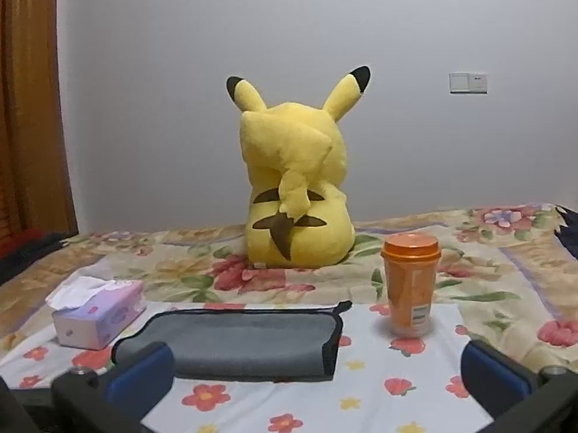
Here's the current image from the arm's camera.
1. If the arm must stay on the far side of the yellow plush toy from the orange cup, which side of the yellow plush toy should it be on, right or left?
left
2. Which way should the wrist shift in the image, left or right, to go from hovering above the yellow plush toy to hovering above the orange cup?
right
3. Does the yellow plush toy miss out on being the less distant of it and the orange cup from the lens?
yes
